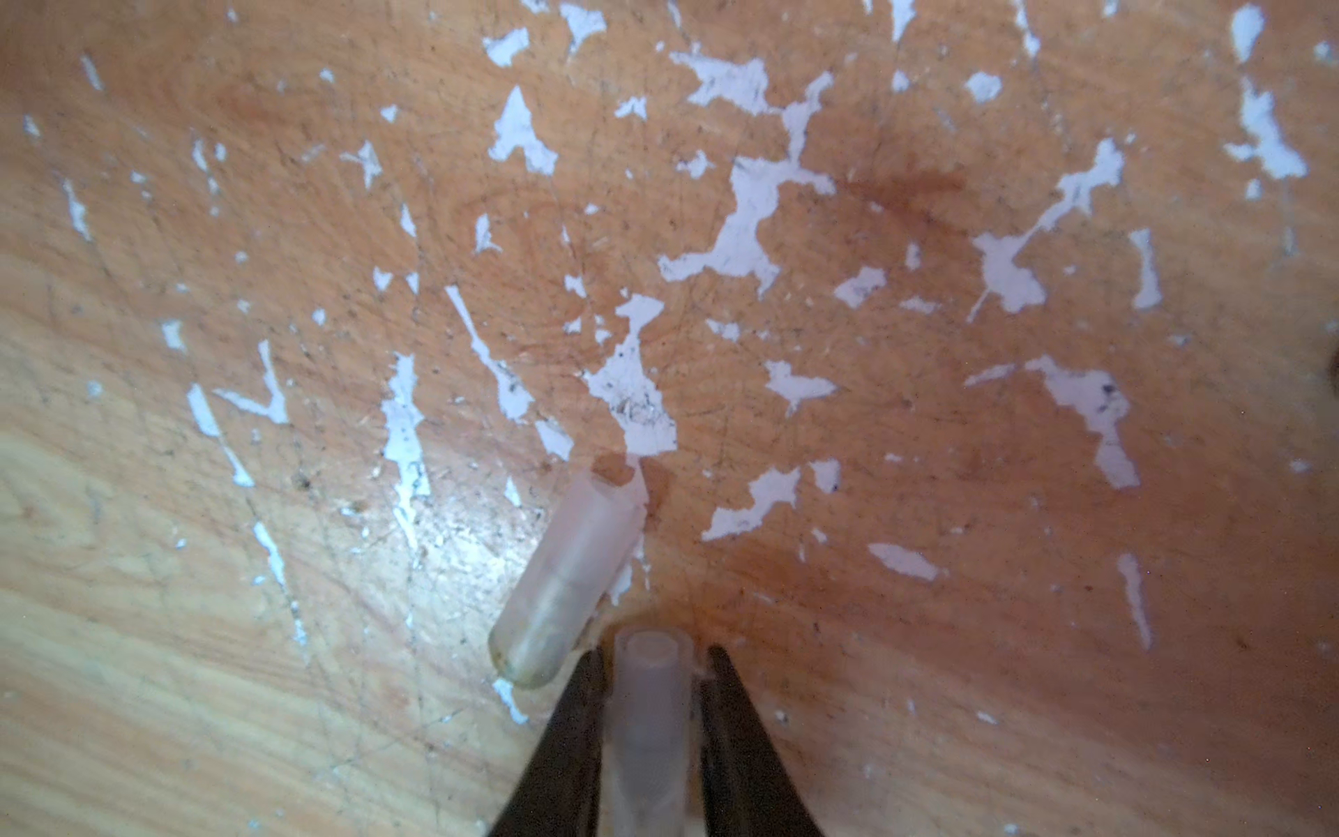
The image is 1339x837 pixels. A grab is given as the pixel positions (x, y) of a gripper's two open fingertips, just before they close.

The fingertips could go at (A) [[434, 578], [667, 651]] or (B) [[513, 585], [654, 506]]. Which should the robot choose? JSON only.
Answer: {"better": "A", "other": "finger_hits_object"}

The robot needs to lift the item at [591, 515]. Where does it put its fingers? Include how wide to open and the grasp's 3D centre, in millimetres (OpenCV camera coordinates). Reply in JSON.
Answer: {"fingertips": [[489, 517], [654, 621]], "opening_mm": 39, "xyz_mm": [-17, 31, 94]}

